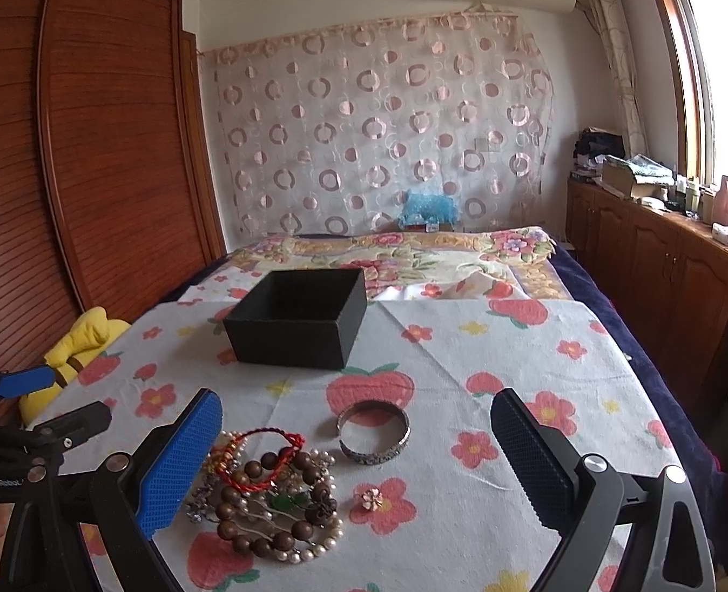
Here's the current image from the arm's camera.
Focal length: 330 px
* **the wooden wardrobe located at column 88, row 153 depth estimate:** 0.688 m
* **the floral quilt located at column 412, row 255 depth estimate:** 1.334 m
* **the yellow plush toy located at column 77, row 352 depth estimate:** 0.514 m
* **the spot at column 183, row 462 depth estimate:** 0.078 m
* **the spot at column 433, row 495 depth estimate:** 0.192 m
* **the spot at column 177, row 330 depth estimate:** 0.423 m
